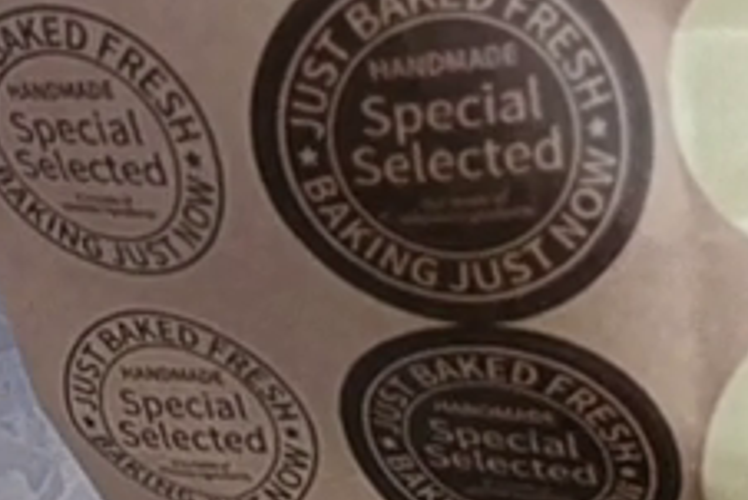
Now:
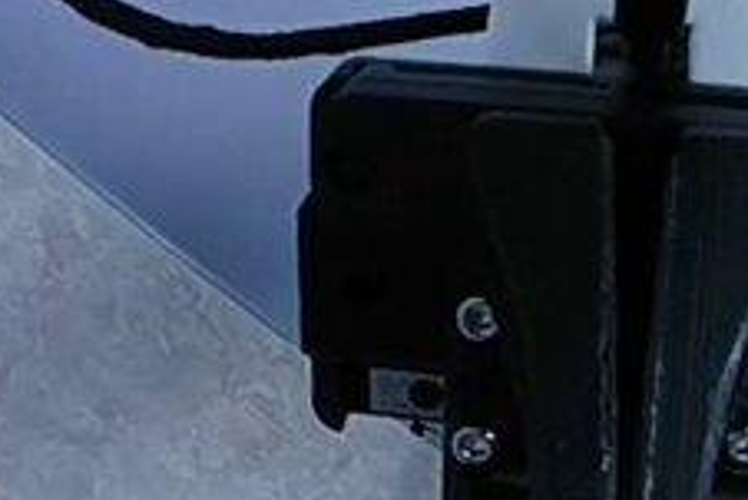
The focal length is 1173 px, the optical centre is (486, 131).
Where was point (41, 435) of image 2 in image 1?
hidden
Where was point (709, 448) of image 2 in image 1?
on the gripper
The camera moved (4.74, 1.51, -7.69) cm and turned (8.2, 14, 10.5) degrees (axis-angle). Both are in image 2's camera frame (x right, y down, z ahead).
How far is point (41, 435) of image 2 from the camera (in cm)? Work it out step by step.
In image 1: hidden, so can't triangulate
Depth ≈ 51.2 cm
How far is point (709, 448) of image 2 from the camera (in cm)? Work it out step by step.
In image 1: it moves with the camera, so can't triangulate
Depth ≈ 11.5 cm
